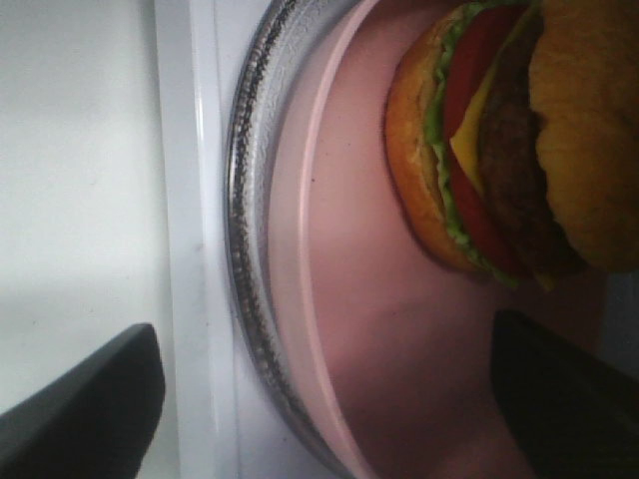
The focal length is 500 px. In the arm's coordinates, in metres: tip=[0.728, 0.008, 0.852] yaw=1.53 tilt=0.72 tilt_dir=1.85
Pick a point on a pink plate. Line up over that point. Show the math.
Pink plate: at (384, 329)
Spot straight below the gripper: (217, 324)
Gap right in the image ≈ 0.067 m
Gap up in the image ≈ -0.015 m
Image right, in the arm's axes = (cos(yaw), sin(yaw)) = (cos(1.53), sin(1.53)) = (0.041, 0.999)
Image up, in the arm's axes = (-sin(yaw), cos(yaw)) = (-0.999, 0.041)
Move = gap right × image right + gap up × image up = 0.067 × (0.041, 0.999) + (-0.015) × (-0.999, 0.041) = (0.018, 0.066) m
Target = tip + move = (0.728, 0.008) + (0.018, 0.066) = (0.746, 0.074) m
Distance to move = √(0.018² + 0.066²) = 0.068 m
Lined up to begin with (within 0.02 m)? 0.068 ≥ 0.02, so no
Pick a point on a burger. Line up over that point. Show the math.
Burger: at (511, 122)
Spot straight below the gripper: (217, 324)
Gap right in the image ≈ 0.078 m
Gap up in the image ≈ 0.064 m
Image right, in the arm's axes = (cos(yaw), sin(yaw)) = (cos(1.53), sin(1.53)) = (0.041, 0.999)
Image up, in the arm's axes = (-sin(yaw), cos(yaw)) = (-0.999, 0.041)
Move = gap right × image right + gap up × image up = 0.078 × (0.041, 0.999) + 0.064 × (-0.999, 0.041) = (-0.061, 0.081) m
Target = tip + move = (0.728, 0.008) + (-0.061, 0.081) = (0.667, 0.089) m
Distance to move = √((-0.061)² + 0.081²) = 0.101 m
Lined up to begin with (within 0.02 m)? 0.101 ≥ 0.02, so no
